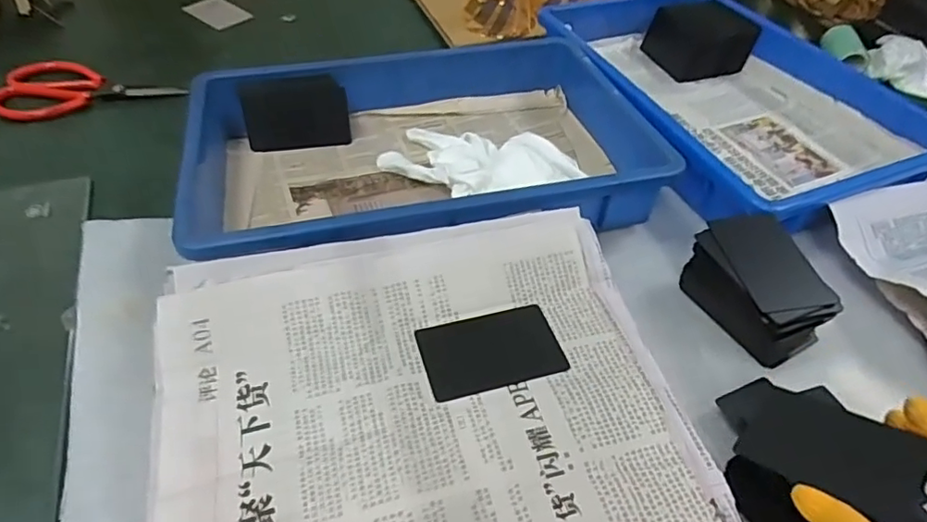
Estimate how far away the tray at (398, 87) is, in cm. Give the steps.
Endpoints: (176, 193), (681, 154)
Real span ≈ 44.4 cm
Span in the image = √((681 - 176)² + (193 - 154)²) = 507 px
Focal length ≈ 570 px
Depth = focal length × real span / span in the image = 570 × 44.4 / 507 = 49.9 cm
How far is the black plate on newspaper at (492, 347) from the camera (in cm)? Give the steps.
Endpoints: (424, 370), (555, 337)
Real span ≈ 8.4 cm
Span in the image = √((555 - 424)² + (370 - 337)²) = 135 px
Depth = focal length × real span / span in the image = 570 × 8.4 / 135 = 35.5 cm
